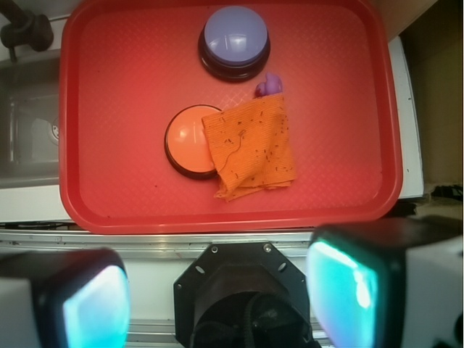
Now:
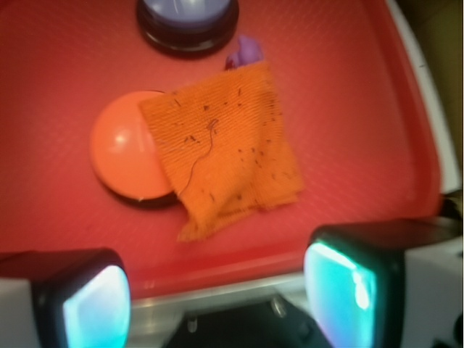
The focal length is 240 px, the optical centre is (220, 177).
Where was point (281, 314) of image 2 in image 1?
[268, 250]
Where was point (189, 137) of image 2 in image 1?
[227, 139]
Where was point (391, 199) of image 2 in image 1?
[360, 195]
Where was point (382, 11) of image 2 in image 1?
[380, 55]
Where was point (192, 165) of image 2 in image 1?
[227, 156]
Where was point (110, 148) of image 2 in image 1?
[176, 138]
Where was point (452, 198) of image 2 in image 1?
[416, 203]
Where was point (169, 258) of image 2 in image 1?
[204, 211]
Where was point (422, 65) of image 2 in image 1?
[409, 98]
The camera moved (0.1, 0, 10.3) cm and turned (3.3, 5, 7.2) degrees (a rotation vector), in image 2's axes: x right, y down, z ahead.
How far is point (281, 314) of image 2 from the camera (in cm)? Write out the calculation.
In image 1: (268, 250)
Lens distortion: small
Without the rotation = (268, 250) rotated by (-3.3, -5, -7.2) degrees = (257, 259)
Disparity in y = 259 - 314 = -55 px
Pixels from centre = 259 - 177 = 82 px
Depth = (focal length * move down - pixels from centre * move ahead) / disparity = (240 * 0 - 82 * 10.3) / (-55) = (0 - 844.6) / (-55) = -844.6 / (-55) = 15.4 cm
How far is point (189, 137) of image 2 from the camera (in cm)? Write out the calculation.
In image 1: (227, 139)
Lens distortion: small
Without the rotation = (227, 139) rotated by (-3.3, -5, -7.2) degrees = (202, 154)
Disparity in y = 154 - 137 = 17 px
Pixels from centre = 154 - 177 = -23 px
Depth = (focal length * move down - pixels from centre * move ahead) / disparity = (240 * 0 - (-23) * 10.3) / 17 = (0 - (-236.9)) / 17 = 236.9 / 17 = 13.9 cm
